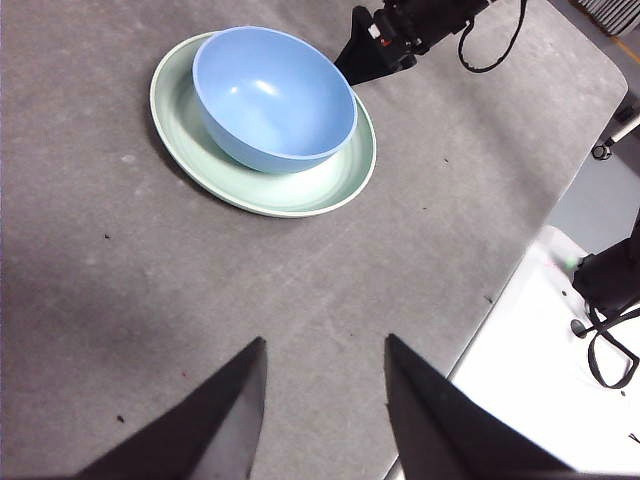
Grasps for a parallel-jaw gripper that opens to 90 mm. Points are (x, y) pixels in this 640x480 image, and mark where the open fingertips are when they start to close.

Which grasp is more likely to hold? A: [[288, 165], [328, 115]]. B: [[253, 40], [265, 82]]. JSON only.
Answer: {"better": "B", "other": "too_narrow"}

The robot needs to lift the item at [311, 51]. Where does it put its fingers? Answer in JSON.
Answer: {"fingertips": [[268, 120], [349, 157]]}

